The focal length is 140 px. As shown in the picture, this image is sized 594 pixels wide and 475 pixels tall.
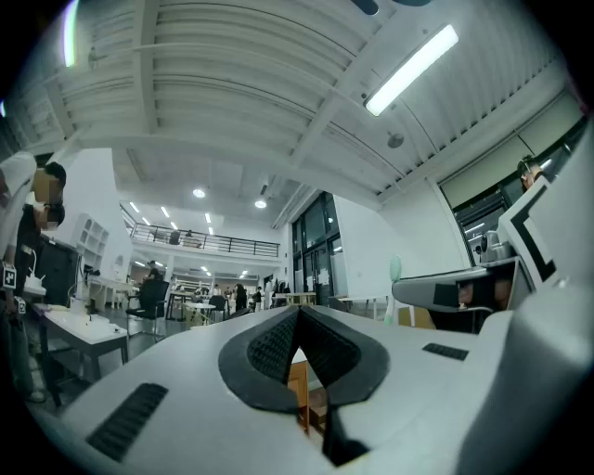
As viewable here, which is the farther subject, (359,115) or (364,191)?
(364,191)

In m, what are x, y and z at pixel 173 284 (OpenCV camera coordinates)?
(-5.622, 2.171, 4.901)

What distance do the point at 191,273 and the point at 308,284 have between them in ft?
18.34

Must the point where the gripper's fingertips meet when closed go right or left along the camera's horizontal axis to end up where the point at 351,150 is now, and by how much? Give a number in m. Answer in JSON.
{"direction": "right", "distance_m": 0.701}

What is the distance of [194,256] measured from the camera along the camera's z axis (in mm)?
5211

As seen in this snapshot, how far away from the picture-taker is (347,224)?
3.31 m

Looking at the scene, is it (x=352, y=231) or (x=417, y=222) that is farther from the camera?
(x=352, y=231)

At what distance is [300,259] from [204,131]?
531.8cm

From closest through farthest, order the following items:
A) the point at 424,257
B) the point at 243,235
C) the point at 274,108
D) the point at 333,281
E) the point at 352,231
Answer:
the point at 274,108, the point at 424,257, the point at 352,231, the point at 333,281, the point at 243,235

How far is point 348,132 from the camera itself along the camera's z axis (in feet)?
4.54

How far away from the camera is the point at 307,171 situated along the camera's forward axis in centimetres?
175.0

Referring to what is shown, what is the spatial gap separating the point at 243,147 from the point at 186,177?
565.1 cm

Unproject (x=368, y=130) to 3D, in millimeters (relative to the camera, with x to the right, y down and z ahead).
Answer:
(837, -1269, 1334)

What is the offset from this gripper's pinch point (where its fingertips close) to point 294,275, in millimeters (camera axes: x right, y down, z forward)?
(-151, 1684, 6018)

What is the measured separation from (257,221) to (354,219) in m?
5.41

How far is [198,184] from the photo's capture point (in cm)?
527.3

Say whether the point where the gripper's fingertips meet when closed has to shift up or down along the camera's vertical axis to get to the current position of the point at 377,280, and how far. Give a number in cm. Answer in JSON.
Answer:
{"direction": "down", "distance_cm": 79.2}

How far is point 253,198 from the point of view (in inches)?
257.67

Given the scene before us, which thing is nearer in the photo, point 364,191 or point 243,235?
point 364,191

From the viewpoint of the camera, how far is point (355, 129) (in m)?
1.34

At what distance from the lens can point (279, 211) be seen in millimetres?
7266

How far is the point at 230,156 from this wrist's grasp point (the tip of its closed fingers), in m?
1.77

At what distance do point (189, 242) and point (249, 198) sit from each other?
3.42 m

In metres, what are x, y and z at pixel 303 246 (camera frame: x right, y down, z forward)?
(0.258, 0.423, 5.900)

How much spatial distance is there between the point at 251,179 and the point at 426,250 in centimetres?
606.7

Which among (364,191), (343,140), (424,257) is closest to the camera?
(343,140)

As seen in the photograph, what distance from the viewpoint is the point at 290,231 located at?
6831mm
